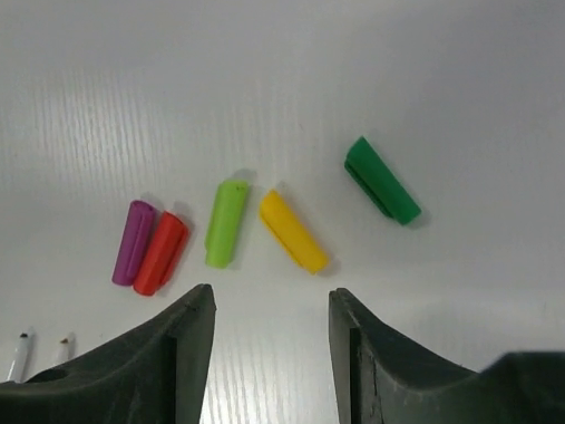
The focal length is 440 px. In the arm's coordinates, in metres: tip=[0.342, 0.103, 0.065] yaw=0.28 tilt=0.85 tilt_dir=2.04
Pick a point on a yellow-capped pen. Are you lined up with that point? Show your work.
Yellow-capped pen: pixel (278, 217)
Going straight down, the gripper lands at: (305, 273)
Offset right in the picture ≈ -0.012 m
Offset up in the picture ≈ 0.025 m
Picture right, in the arm's axes = (cos(yaw), sin(yaw)) = (cos(0.28), sin(0.28)) = (0.961, 0.276)
Picture up, in the arm's axes = (-sin(yaw), cos(yaw)) = (-0.276, 0.961)
Move = offset right · picture right + offset up · picture up = -0.012 · (0.961, 0.276) + 0.025 · (-0.276, 0.961) = (-0.018, 0.021) m
Goal = tip + move = (0.342, 0.103) + (-0.018, 0.021) = (0.324, 0.124) m
Distance to move = √((-0.018)² + 0.021²) = 0.028 m
Lined up (within 0.02 m)? 0.028 ≥ 0.02, so no
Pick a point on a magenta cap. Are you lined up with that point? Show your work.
Magenta cap: pixel (142, 215)
Going straight down, the gripper lands at: (305, 273)
Offset right in the picture ≈ -0.079 m
Offset up in the picture ≈ 0.026 m
Picture right, in the arm's axes = (cos(yaw), sin(yaw)) = (cos(0.28), sin(0.28)) = (0.961, 0.276)
Picture up, in the arm's axes = (-sin(yaw), cos(yaw)) = (-0.276, 0.961)
Move = offset right · picture right + offset up · picture up = -0.079 · (0.961, 0.276) + 0.026 · (-0.276, 0.961) = (-0.083, 0.003) m
Goal = tip + move = (0.342, 0.103) + (-0.083, 0.003) = (0.259, 0.106) m
Distance to move = √((-0.083)² + 0.003²) = 0.083 m
Lined up (within 0.02 m)? 0.083 ≥ 0.02, so no
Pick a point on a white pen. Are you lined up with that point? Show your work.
White pen: pixel (20, 364)
Going straight down, the gripper lands at: (305, 273)
Offset right in the picture ≈ -0.156 m
Offset up in the picture ≈ -0.054 m
Picture right, in the arm's axes = (cos(yaw), sin(yaw)) = (cos(0.28), sin(0.28)) = (0.961, 0.276)
Picture up, in the arm's axes = (-sin(yaw), cos(yaw)) = (-0.276, 0.961)
Move = offset right · picture right + offset up · picture up = -0.156 · (0.961, 0.276) + (-0.054) · (-0.276, 0.961) = (-0.135, -0.095) m
Goal = tip + move = (0.342, 0.103) + (-0.135, -0.095) = (0.207, 0.008) m
Distance to move = √((-0.135)² + (-0.095)²) = 0.165 m
Lined up (within 0.02 m)? 0.165 ≥ 0.02, so no
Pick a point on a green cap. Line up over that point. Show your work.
Green cap: pixel (364, 165)
Going straight down, the gripper lands at: (305, 273)
Offset right in the picture ≈ 0.026 m
Offset up in the picture ≈ 0.048 m
Picture right, in the arm's axes = (cos(yaw), sin(yaw)) = (cos(0.28), sin(0.28)) = (0.961, 0.276)
Picture up, in the arm's axes = (-sin(yaw), cos(yaw)) = (-0.276, 0.961)
Move = offset right · picture right + offset up · picture up = 0.026 · (0.961, 0.276) + 0.048 · (-0.276, 0.961) = (0.012, 0.053) m
Goal = tip + move = (0.342, 0.103) + (0.012, 0.053) = (0.354, 0.156) m
Distance to move = √(0.012² + 0.053²) = 0.054 m
Lined up already (within 0.02 m)? 0.054 ≥ 0.02, so no
